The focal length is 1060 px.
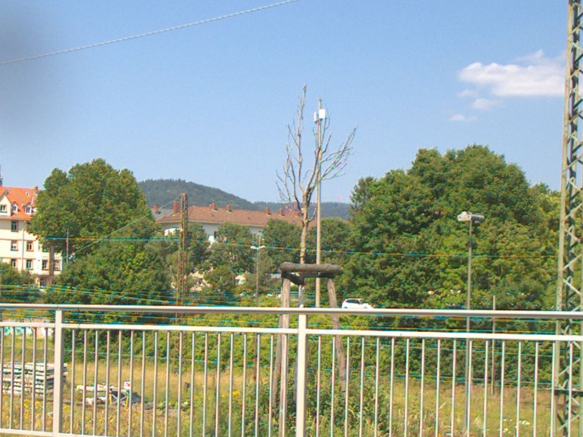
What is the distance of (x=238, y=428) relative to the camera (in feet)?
34.5

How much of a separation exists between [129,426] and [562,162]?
14134mm

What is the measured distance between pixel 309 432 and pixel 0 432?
3058 mm

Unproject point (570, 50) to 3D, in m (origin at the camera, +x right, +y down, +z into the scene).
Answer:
(5.79, -3.32, 22.84)

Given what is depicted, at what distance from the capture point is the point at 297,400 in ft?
35.9

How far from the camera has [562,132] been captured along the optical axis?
74.4 feet

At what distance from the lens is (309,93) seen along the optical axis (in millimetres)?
11161

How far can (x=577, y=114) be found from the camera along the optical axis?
2312cm

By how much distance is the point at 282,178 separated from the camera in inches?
425

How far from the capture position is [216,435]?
1020cm

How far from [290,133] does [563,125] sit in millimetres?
12872

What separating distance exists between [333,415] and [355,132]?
9.07 feet

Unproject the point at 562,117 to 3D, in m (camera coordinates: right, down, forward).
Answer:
(5.63, -1.98, 22.79)

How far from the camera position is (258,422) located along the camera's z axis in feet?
36.3

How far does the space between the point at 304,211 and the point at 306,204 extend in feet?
0.37

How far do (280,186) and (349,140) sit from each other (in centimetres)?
84

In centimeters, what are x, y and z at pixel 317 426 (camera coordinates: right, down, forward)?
(25, 188, 1001)

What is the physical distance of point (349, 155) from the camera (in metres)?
11.1
